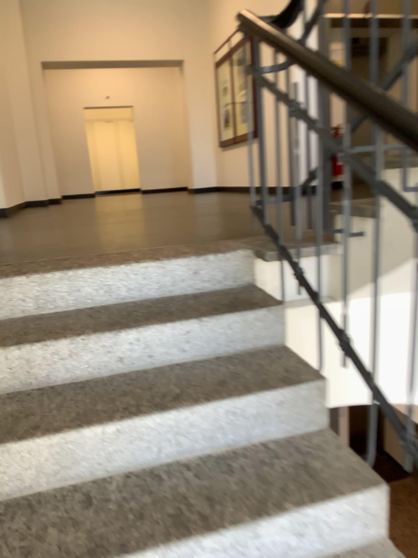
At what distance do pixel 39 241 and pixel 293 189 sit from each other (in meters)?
1.45

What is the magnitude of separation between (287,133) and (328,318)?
32.2 inches

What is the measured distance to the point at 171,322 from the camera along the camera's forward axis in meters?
1.57

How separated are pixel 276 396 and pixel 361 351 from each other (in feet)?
1.91

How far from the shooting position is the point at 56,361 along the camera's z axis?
1.49m

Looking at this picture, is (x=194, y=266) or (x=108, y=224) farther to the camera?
(x=108, y=224)

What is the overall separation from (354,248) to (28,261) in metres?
1.36

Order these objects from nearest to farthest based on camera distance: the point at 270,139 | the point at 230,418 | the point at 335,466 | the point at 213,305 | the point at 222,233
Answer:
the point at 335,466 → the point at 230,418 → the point at 213,305 → the point at 270,139 → the point at 222,233

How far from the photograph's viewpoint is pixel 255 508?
44.2 inches

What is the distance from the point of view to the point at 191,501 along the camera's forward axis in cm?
116

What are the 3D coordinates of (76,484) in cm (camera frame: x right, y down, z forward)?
(-36, 58, 127)

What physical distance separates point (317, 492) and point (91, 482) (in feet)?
2.00

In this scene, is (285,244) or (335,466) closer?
(335,466)

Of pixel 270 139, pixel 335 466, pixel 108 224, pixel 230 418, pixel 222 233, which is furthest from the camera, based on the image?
pixel 108 224

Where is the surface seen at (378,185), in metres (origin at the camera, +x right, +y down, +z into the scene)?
(0.44, -0.23, 1.19)

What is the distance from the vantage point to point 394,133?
1084 millimetres

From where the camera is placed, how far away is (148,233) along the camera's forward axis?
2.59 metres

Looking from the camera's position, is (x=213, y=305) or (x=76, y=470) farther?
(x=213, y=305)

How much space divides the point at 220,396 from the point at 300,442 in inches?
11.1

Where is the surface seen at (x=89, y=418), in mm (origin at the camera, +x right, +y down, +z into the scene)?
(-330, 404, 1278)

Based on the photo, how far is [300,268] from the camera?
1.94 metres

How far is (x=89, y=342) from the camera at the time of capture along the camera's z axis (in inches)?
59.2

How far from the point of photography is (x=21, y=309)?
5.64 feet
